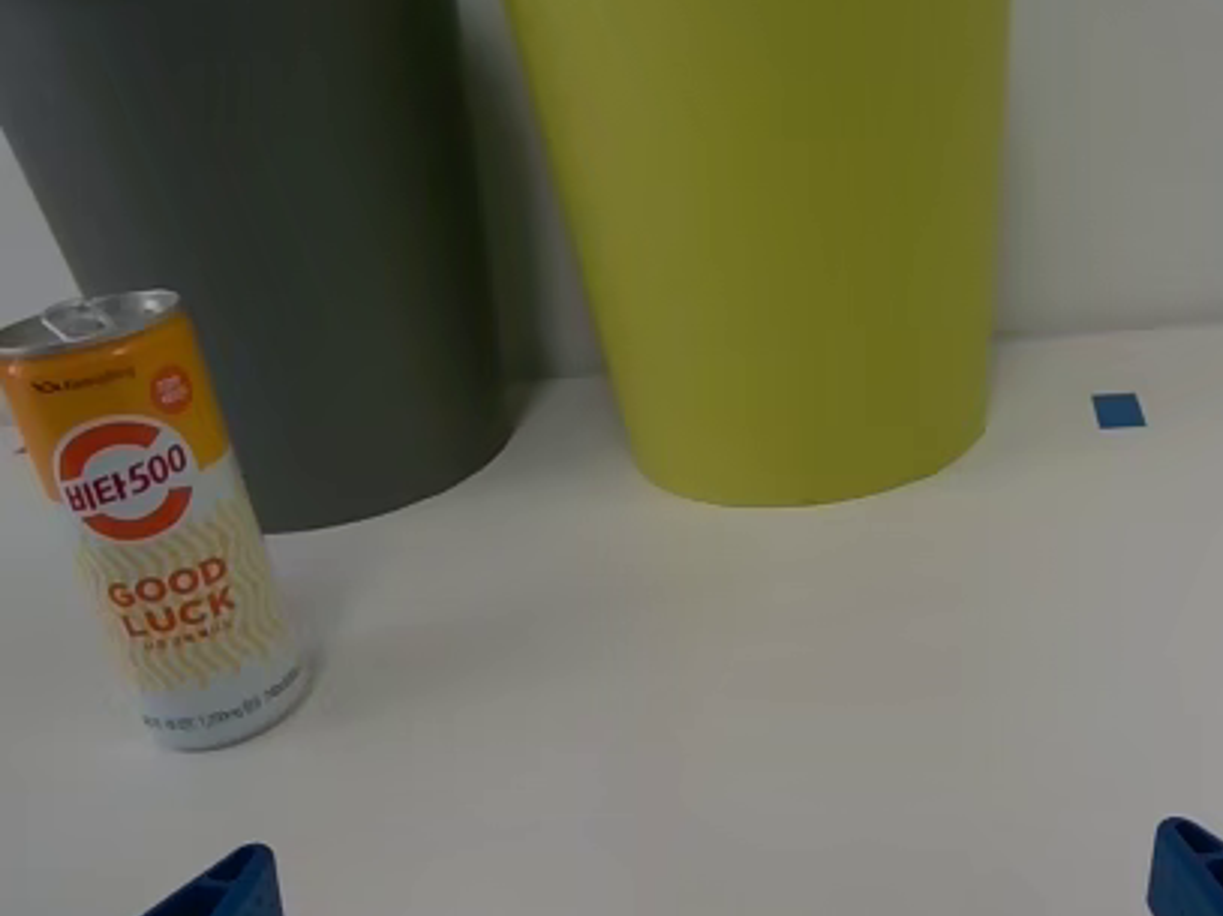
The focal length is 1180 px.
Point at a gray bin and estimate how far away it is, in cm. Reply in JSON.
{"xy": [283, 223], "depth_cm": 44.4}
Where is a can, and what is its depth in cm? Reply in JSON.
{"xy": [151, 524], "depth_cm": 33.2}
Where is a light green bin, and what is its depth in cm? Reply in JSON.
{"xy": [782, 163], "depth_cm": 39.6}
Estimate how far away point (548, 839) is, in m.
0.309
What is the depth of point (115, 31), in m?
0.398
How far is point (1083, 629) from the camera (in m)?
0.364
